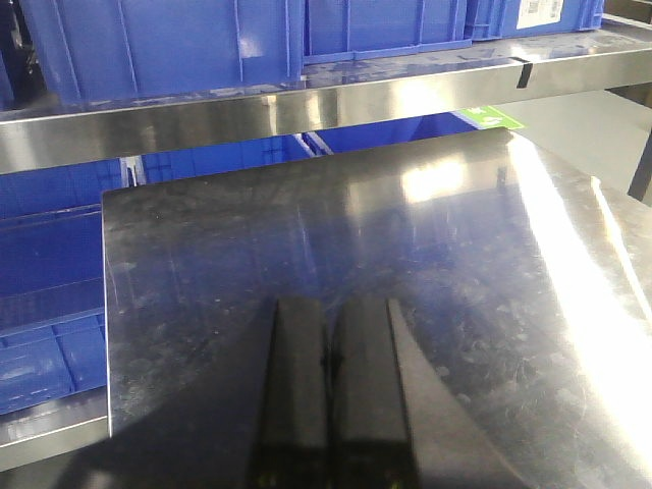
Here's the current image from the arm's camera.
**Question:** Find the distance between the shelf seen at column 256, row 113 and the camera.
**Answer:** ~60.8 cm.

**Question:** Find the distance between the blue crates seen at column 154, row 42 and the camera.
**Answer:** ~57.5 cm.

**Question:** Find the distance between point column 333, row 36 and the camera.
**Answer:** ~74.5 cm.

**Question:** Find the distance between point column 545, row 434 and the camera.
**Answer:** ~32.5 cm.

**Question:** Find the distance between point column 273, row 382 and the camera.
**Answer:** ~8.5 cm.

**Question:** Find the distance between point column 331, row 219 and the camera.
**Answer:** ~54.6 cm.

